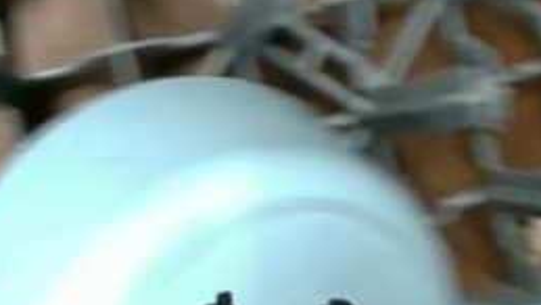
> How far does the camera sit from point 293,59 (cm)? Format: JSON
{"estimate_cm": 21.6}
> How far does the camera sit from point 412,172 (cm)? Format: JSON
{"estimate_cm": 22.9}
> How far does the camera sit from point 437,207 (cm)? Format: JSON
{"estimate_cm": 23.0}
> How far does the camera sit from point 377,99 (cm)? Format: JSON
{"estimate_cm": 21.3}
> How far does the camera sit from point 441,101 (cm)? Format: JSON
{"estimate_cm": 18.5}
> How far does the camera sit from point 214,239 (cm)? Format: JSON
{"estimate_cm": 11.6}
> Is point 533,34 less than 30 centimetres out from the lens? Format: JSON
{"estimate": true}
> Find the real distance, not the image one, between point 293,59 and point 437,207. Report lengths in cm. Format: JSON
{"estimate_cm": 7.0}
